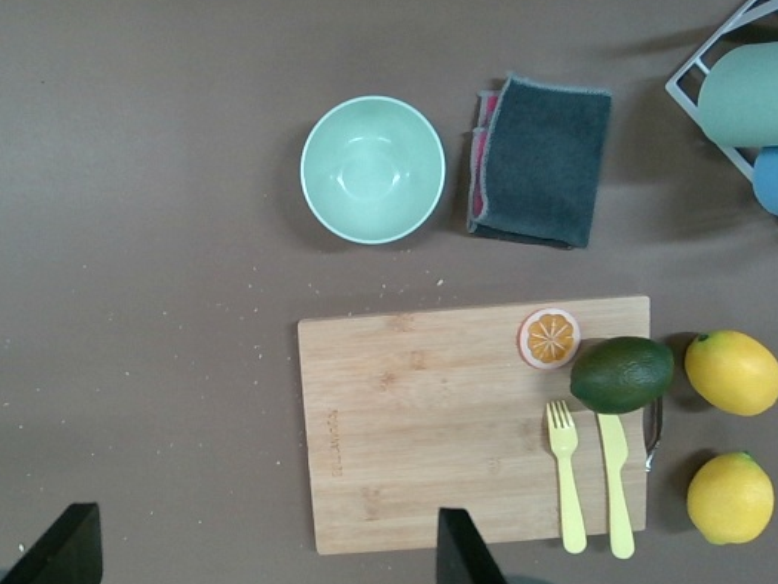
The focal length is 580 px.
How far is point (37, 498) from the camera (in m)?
0.583
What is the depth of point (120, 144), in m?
0.526
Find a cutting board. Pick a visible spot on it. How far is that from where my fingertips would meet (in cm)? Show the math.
Where the fingertips would meet: pixel (274, 521), depth: about 16.4 cm
Cutting board: pixel (424, 402), depth: about 54.6 cm
Ahead = object depth - fingertip depth = 54.6 - 16.4 = 38.2 cm
Right of the fingertips: about 11.8 cm
Down from the fingertips: about 2.6 cm
Total distance = sqrt(ahead^2 + right^2 + down^2) = sqrt(38.2^2 + 11.8^2 + 2.6^2) = 40.1 cm
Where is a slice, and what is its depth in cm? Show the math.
Location: (550, 335)
Opposite edges: (519, 338), (580, 338)
Span in pixels = 580 - 519 = 61 px
Actual span: about 5.7 cm
Depth = focal length * actual span / span in pixels = 580 * 5.7 / 61 = 54.2 cm
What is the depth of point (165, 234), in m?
0.539
